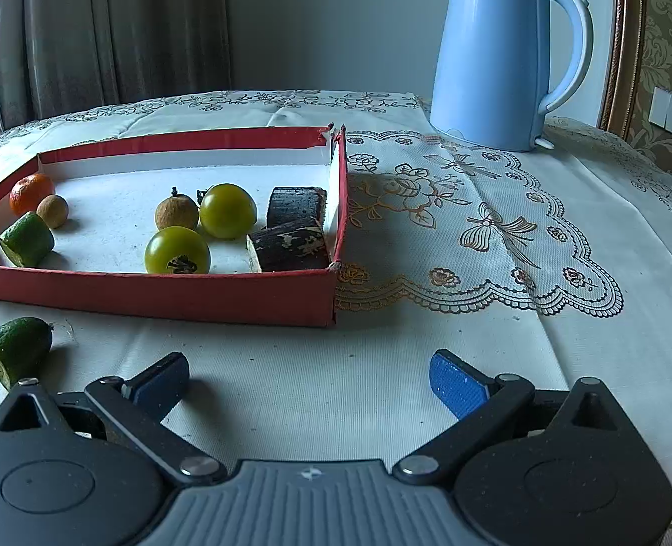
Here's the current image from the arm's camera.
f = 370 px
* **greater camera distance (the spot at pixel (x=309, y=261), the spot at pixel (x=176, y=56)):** the spot at pixel (x=176, y=56)
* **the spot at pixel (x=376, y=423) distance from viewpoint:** 13.7cm
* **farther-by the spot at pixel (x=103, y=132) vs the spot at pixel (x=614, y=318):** 24.4cm
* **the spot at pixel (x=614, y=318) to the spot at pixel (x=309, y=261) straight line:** 18.9cm
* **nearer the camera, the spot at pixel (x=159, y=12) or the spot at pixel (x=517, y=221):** the spot at pixel (x=517, y=221)
